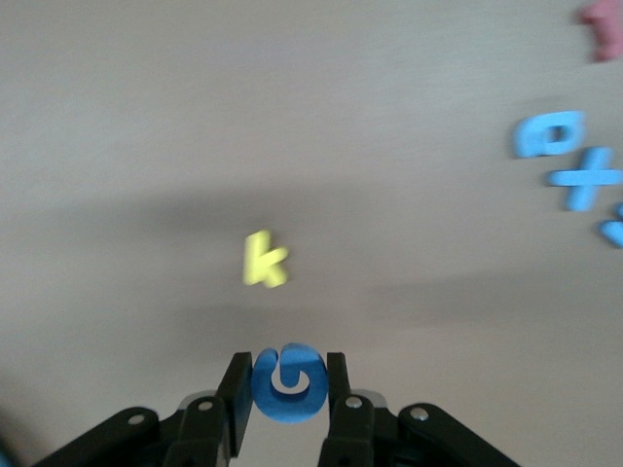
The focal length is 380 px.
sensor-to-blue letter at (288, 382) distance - 15 centimeters
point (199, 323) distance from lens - 26 centimeters
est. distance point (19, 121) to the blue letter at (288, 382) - 23 centimeters
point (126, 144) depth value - 23 centimeters
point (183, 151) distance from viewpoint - 23 centimeters
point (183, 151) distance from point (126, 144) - 4 centimeters
